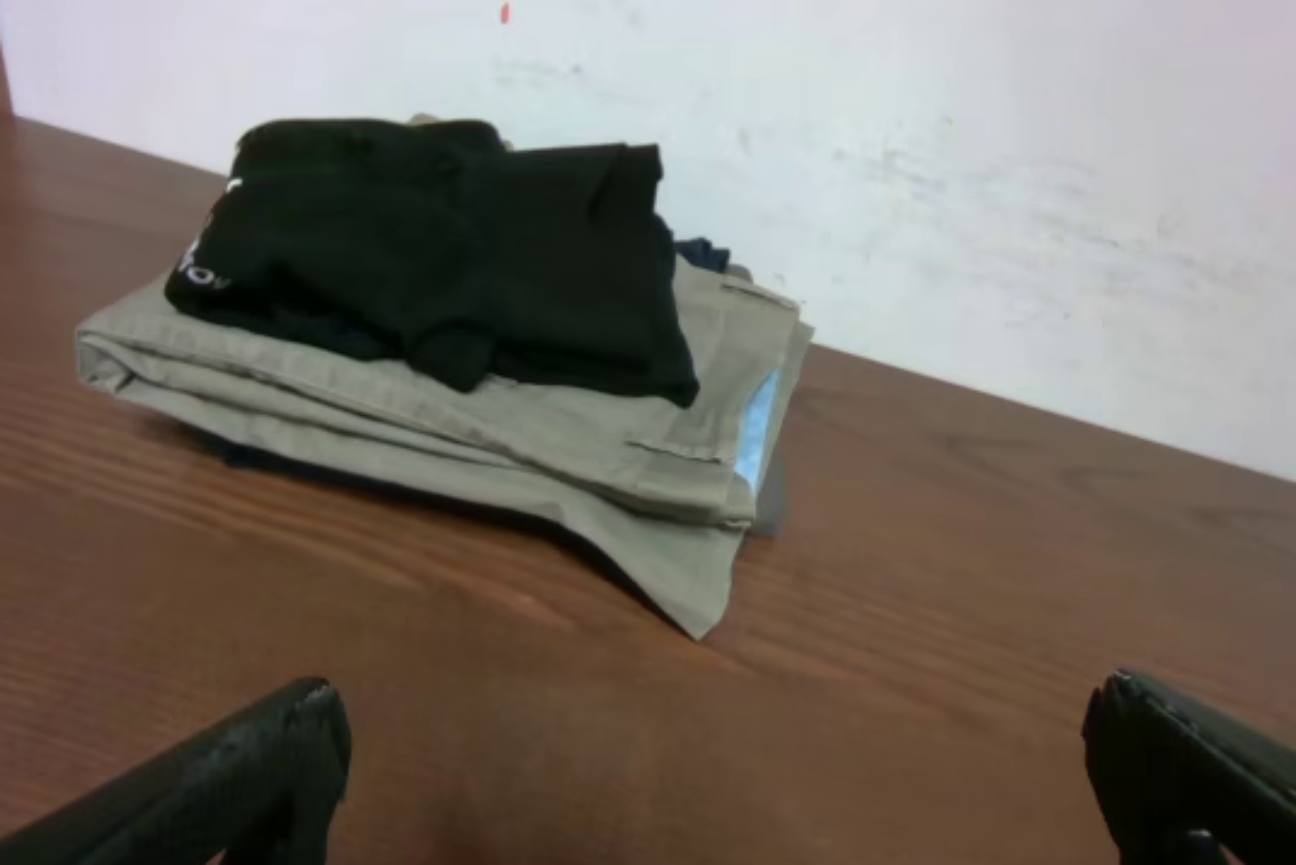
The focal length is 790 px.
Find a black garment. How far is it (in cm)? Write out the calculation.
Pixel: (437, 250)
Edge pixels: (203, 235), (672, 271)
Size in the image = sqrt((672 - 203)^2 + (271 - 235)^2) = 470 px
Real size ≈ 20.4 cm
Distance from the camera = focal length * real size / size in the image = 790 * 20.4 / 470 = 34.3 cm
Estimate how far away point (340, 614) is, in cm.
29.0
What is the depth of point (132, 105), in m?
0.564
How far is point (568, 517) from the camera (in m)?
0.316
